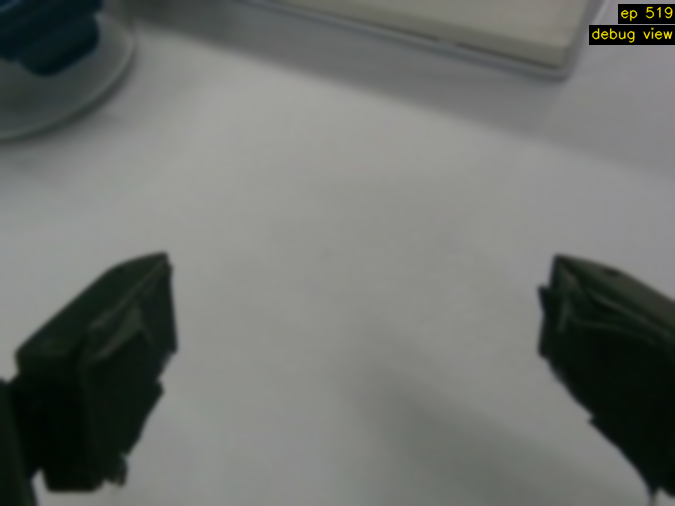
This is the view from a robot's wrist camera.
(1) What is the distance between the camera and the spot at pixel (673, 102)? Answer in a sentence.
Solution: I'd say 208 mm.
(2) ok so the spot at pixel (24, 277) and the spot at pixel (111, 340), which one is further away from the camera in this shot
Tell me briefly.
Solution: The spot at pixel (24, 277).
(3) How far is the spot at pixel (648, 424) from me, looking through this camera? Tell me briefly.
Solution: Around 71 mm.
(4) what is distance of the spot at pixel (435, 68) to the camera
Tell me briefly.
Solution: Around 233 mm.
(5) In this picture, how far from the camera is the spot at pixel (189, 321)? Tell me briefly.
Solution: About 165 mm from the camera.
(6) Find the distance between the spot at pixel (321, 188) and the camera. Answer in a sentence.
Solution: It's roughly 195 mm from the lens.
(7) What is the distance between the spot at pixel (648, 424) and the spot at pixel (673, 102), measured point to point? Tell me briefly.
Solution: Close to 194 mm.
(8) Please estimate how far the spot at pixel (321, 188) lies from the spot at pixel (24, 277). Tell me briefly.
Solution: approx 127 mm
